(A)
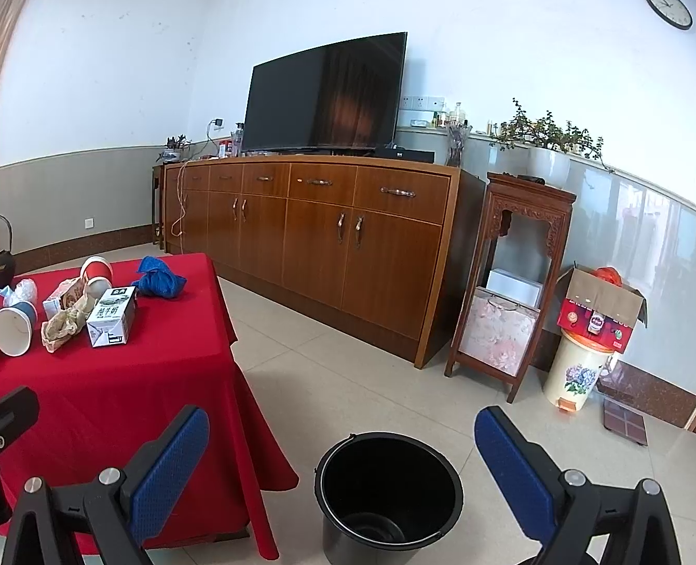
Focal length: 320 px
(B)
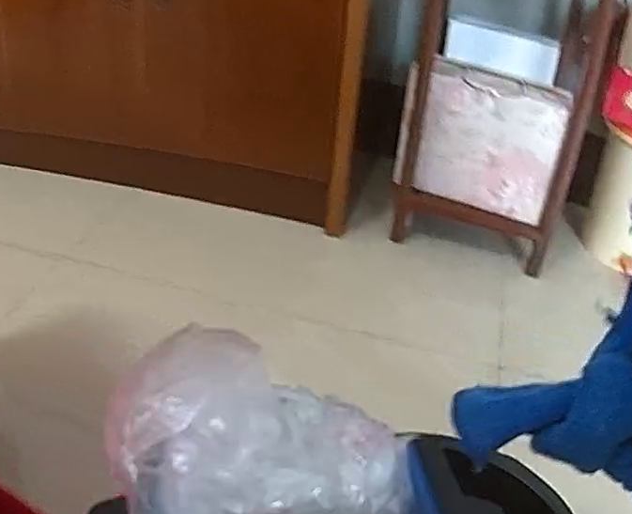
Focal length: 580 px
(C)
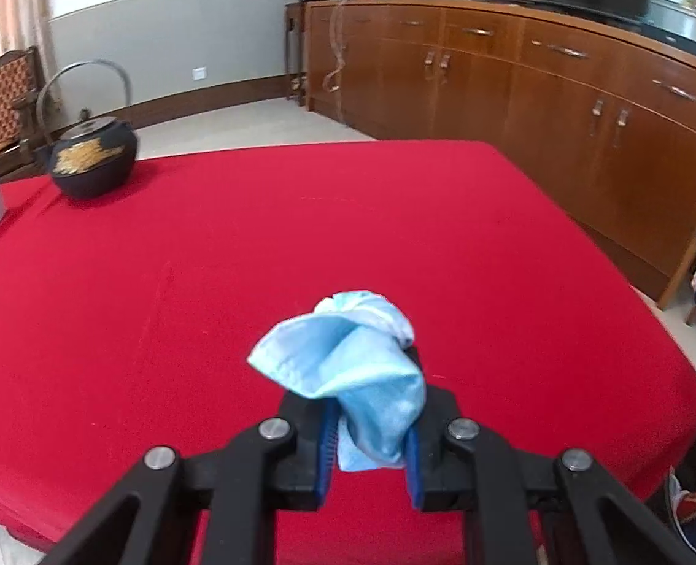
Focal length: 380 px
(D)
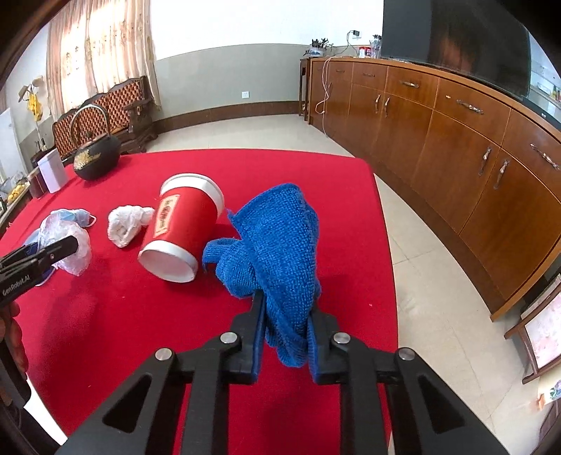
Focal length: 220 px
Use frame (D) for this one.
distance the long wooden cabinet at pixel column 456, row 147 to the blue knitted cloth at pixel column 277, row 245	3 feet
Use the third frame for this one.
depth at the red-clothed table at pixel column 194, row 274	1 foot
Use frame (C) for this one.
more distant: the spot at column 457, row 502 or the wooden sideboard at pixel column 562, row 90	The wooden sideboard at pixel column 562, row 90
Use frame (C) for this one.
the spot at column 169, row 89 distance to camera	7 feet
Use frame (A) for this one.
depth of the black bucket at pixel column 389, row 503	2 feet
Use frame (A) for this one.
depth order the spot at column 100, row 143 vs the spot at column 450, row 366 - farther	The spot at column 100, row 143
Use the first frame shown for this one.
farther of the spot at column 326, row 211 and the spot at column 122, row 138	The spot at column 122, row 138
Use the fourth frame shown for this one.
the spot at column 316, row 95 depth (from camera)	6 feet
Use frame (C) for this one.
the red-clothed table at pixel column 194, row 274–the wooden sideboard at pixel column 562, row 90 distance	4 feet
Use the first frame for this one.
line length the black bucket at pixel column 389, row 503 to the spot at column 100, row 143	10 feet
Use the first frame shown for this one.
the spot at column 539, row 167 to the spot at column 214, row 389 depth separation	2 feet
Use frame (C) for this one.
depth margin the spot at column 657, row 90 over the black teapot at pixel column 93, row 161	1 foot
